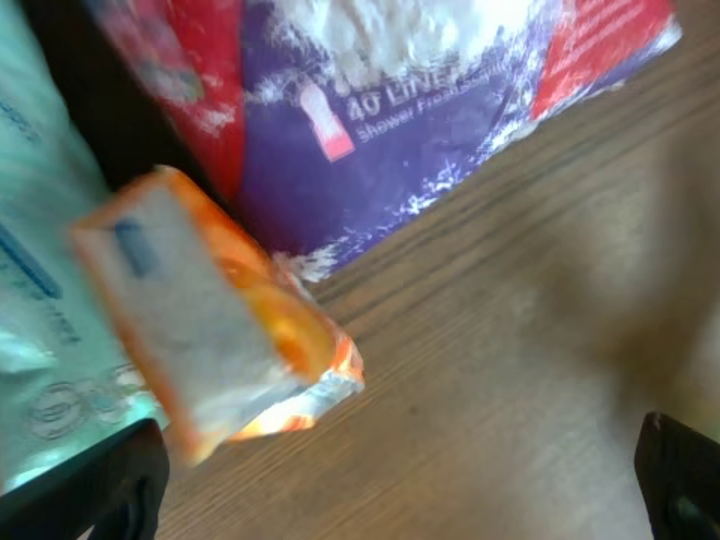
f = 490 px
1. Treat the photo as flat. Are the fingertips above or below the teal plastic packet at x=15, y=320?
below
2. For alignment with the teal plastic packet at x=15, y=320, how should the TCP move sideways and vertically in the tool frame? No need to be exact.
0.09 metres to the left and 0.01 metres up
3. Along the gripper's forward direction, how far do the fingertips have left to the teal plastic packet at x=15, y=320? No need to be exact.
0.02 metres
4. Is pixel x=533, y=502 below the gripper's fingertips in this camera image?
yes
